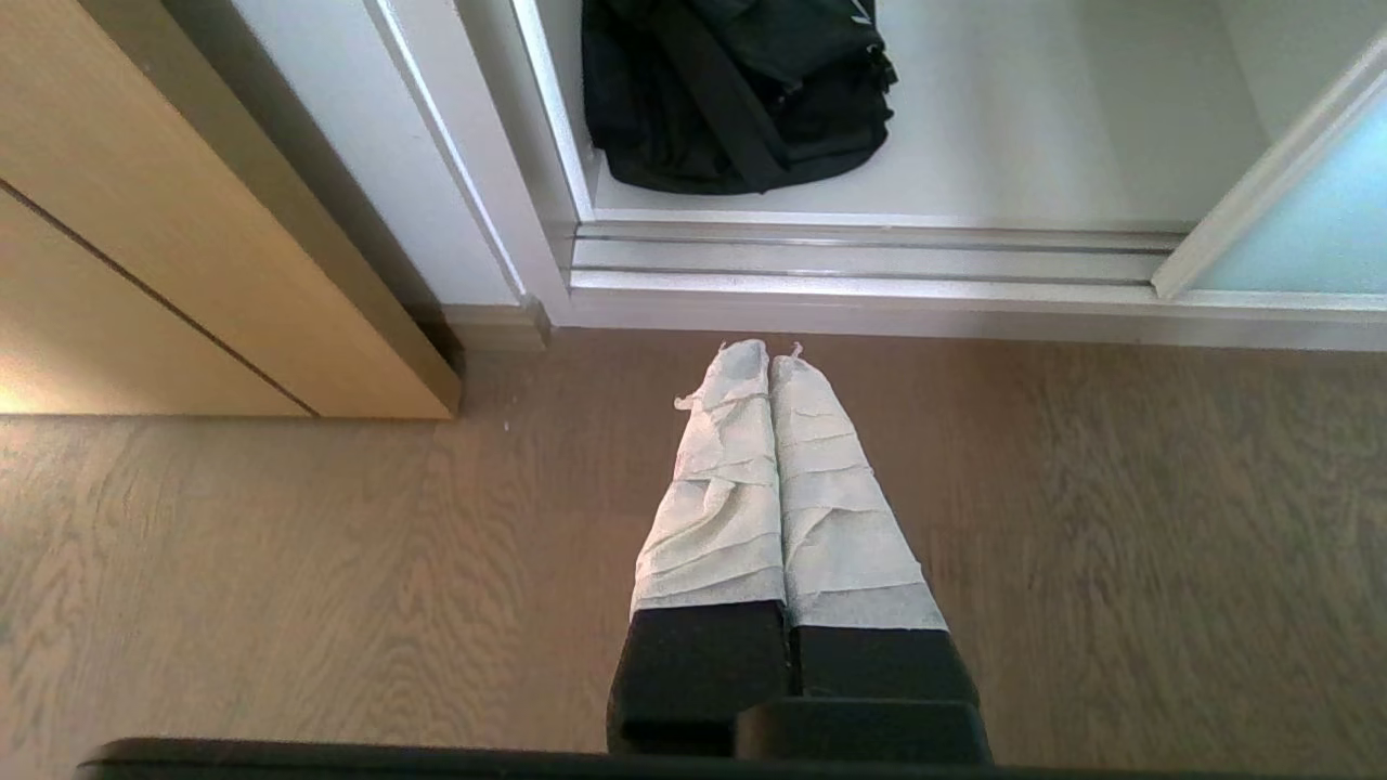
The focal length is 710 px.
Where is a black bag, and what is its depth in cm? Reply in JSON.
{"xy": [734, 85], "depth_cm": 70.3}
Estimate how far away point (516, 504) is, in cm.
74.3
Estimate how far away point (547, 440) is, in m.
0.77
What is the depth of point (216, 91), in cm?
40.0
